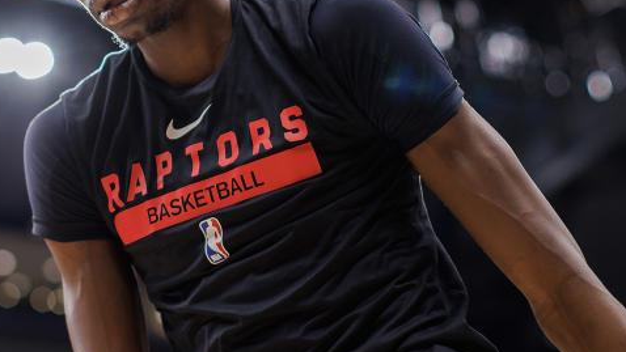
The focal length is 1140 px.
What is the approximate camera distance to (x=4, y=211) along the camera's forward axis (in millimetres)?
7887

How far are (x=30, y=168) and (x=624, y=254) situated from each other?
9.62 metres

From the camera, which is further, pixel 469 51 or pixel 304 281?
pixel 469 51

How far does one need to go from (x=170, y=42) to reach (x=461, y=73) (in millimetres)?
6642

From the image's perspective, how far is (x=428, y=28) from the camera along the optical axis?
26.8 feet

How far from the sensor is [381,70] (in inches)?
52.2

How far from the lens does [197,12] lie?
1.45 metres

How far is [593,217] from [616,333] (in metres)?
8.92

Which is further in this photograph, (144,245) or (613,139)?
(613,139)

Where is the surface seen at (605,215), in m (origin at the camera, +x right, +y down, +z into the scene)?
(2.50, 0.34, 9.96)

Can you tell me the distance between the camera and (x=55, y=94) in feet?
25.4

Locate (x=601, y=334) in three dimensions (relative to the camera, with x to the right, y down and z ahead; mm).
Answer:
(312, 172, 1261)

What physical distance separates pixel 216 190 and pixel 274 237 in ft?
0.30

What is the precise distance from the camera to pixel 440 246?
144cm

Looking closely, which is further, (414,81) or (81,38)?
(81,38)

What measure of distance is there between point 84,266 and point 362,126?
443mm

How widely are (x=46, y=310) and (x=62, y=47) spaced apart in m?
1.93

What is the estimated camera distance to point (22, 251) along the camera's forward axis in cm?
811

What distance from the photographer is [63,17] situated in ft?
22.8

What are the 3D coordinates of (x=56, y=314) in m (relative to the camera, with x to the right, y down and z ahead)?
(-1.82, 0.99, 8.06)

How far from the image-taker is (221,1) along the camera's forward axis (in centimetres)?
149
